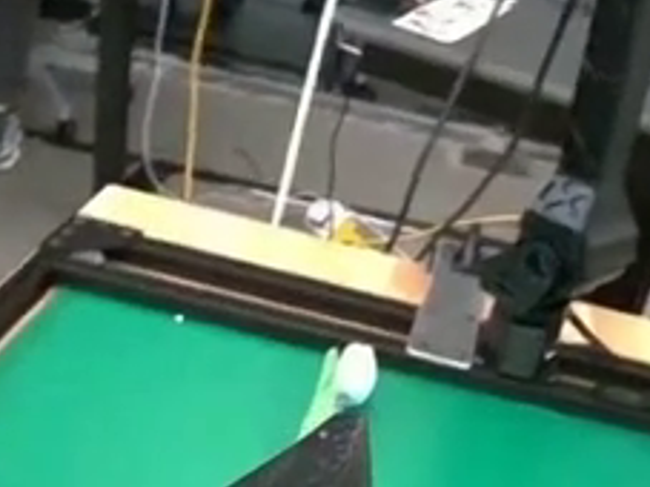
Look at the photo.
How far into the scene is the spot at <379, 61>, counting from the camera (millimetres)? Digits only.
1025
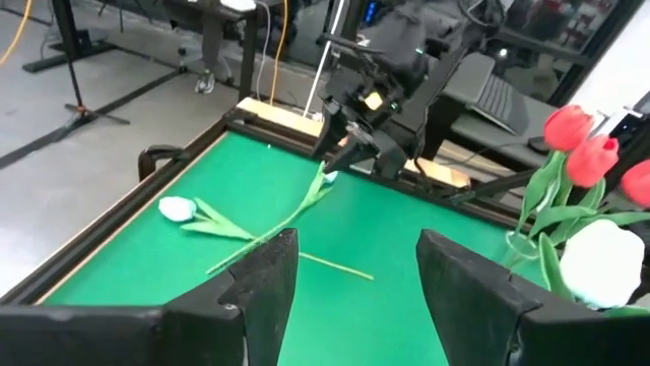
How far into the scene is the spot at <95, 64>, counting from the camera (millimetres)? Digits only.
2530
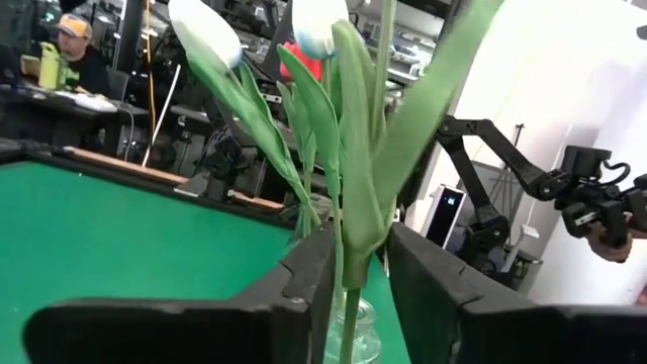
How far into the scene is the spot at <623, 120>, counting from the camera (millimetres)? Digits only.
2395
